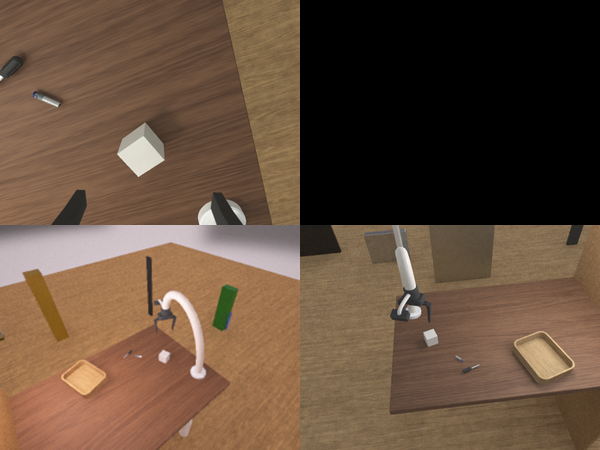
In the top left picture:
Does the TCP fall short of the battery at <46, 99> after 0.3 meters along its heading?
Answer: no
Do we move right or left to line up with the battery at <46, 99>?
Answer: My answer: left.
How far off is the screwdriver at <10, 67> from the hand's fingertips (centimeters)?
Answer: Around 29.4 centimeters to the screwdriver at <10, 67>.
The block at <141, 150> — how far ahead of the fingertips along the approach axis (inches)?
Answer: 5.8 inches in the pointing direction.
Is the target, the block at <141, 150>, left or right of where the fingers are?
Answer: I'd say left.
